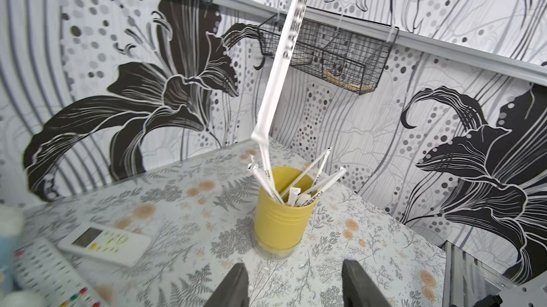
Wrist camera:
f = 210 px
how much to nudge the hand left or right for the yellow storage container at (282, 222)
=> Left 1.9 cm
Determine if the end effector, advanced 50 cm along its pointing direction, would still be short of the yellow storage container at (282, 222).
=> No
